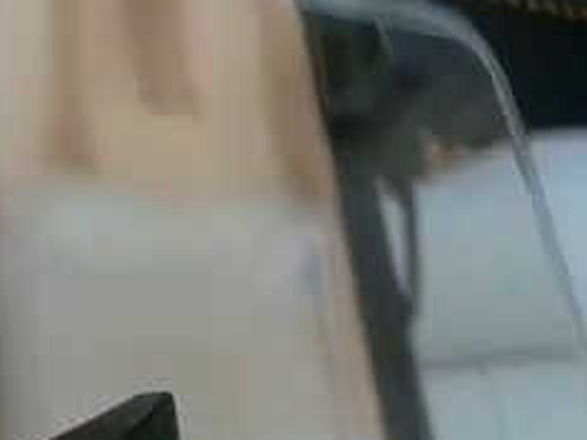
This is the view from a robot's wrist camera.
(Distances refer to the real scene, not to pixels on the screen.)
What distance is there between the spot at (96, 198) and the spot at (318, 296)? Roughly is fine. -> 9 cm
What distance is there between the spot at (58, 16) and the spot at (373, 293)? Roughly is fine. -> 16 cm
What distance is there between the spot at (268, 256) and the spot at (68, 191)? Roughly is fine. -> 7 cm
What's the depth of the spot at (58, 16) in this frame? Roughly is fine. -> 32 cm
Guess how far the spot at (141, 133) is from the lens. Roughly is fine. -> 31 cm
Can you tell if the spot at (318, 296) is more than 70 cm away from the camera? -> Nope
